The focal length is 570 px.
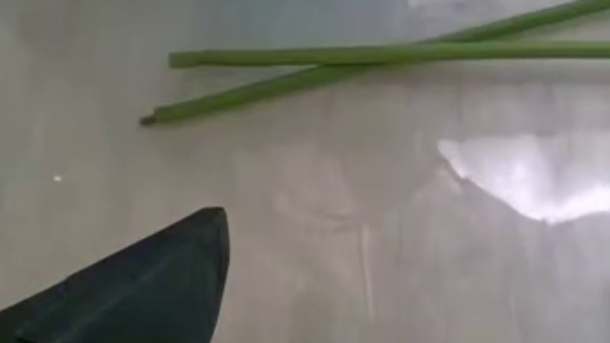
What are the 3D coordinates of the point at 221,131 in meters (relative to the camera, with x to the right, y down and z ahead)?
(-0.022, -0.011, 0.160)

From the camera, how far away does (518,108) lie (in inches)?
5.49

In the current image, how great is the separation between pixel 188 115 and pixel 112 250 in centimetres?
4.0

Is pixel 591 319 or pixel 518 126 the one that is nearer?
pixel 591 319

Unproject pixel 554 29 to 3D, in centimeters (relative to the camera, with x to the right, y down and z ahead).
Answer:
(6.8, -3.9, 14.6)

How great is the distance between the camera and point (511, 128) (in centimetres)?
13.8

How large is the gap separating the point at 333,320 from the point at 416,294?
20 millimetres

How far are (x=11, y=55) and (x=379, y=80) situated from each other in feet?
0.391

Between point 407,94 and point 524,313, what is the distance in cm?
6.2

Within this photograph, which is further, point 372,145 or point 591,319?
point 372,145

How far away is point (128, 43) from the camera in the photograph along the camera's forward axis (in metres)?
0.183

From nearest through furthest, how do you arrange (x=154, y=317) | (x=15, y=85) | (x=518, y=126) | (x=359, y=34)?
(x=154, y=317), (x=518, y=126), (x=359, y=34), (x=15, y=85)

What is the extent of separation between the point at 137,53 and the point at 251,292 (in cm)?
8.5

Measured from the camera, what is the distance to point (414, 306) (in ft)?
0.420

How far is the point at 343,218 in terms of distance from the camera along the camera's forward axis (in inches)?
5.55

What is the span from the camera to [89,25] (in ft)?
0.623

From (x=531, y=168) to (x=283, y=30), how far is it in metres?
0.082

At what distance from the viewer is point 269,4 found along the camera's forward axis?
175mm

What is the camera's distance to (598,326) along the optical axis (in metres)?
0.116

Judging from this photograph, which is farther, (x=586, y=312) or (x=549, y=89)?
(x=549, y=89)

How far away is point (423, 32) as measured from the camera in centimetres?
15.6

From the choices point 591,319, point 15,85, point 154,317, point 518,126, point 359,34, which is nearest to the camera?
point 154,317

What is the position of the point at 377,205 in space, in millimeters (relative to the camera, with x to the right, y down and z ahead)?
(18, 8, 140)
